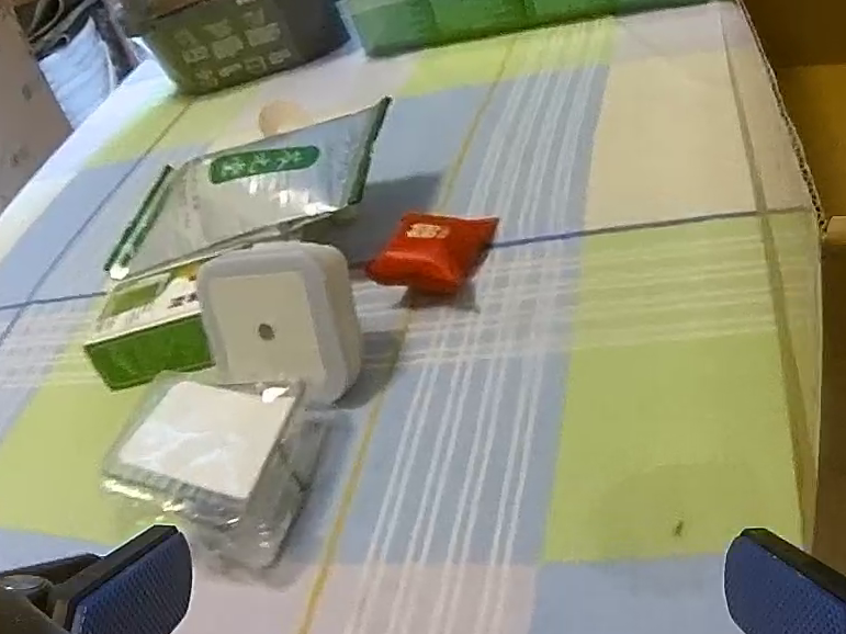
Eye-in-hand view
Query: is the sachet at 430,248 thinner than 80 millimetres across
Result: Yep.
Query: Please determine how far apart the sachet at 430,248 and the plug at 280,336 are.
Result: 8.1 centimetres or so.
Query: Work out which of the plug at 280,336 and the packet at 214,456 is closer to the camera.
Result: The packet, it seems.
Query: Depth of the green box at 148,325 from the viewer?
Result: Looks like 37.4 centimetres.
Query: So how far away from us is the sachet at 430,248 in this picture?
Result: The sachet at 430,248 sits about 36.8 centimetres away.
